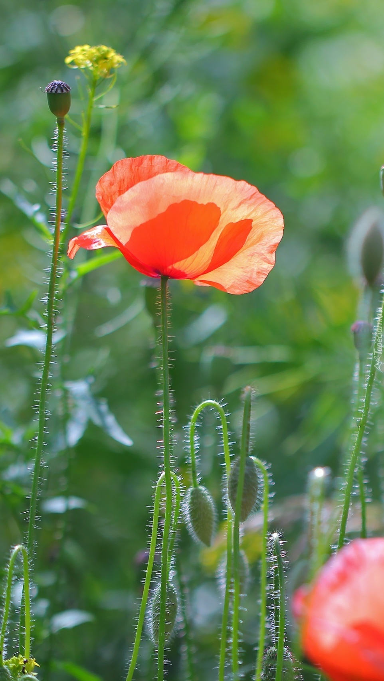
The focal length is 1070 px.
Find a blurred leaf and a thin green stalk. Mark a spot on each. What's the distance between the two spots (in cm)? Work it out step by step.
Blurred leaf: pixel (91, 413), depth ~ 48.4 cm
Thin green stalk: pixel (50, 333), depth ~ 36.8 cm
Difference in the image plane ~ 3.5 cm
Depth difference = 48.4 - 36.8 = 11.6 cm
Distance = sqrt(difference in the image plane**2 + depth difference**2) = sqrt(3.5**2 + 11.6**2) = 12.1 cm
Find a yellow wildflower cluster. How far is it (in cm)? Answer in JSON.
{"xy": [94, 59], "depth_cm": 40.1}
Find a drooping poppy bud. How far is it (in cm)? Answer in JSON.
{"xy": [246, 488], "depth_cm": 36.6}
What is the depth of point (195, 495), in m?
0.39
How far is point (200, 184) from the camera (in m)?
0.37
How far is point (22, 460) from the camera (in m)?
0.52
